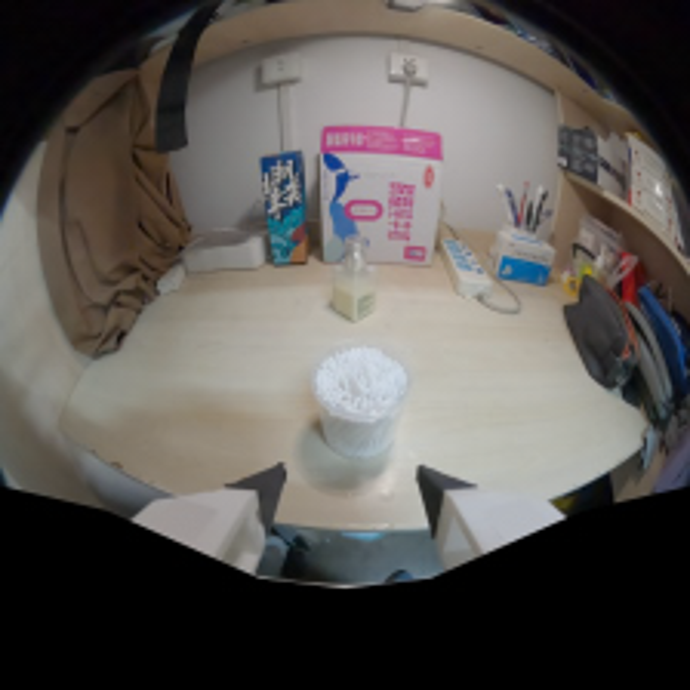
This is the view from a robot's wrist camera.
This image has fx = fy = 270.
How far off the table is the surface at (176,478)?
Approx. 0 mm.

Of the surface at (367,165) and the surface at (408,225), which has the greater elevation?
The surface at (367,165).

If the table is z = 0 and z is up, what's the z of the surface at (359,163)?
Approx. 207 mm.

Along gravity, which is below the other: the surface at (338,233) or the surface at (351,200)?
The surface at (338,233).

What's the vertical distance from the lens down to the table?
Approx. 234 mm.

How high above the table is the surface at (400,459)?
Approx. 0 mm.

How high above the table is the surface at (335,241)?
Approx. 52 mm.

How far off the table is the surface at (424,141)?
Approx. 260 mm.

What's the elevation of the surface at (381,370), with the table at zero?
Approx. 75 mm.

